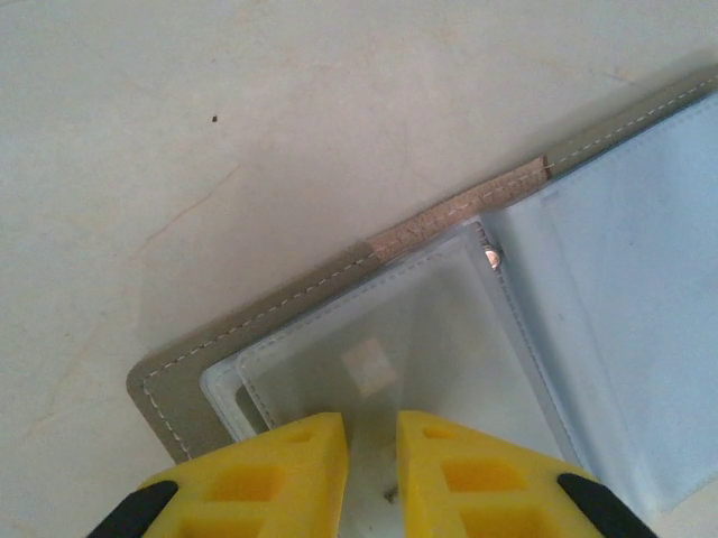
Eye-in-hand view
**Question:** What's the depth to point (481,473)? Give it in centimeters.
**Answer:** Looks like 7.0 cm.

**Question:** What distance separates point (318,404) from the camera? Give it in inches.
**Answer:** Point (318,404) sits about 3.7 in away.

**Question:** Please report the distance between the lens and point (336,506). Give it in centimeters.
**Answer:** About 8.6 cm from the camera.

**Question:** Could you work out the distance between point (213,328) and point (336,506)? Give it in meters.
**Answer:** 0.044 m or so.

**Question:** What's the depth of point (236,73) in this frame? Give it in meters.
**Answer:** About 0.088 m from the camera.

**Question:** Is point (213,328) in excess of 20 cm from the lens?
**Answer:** no

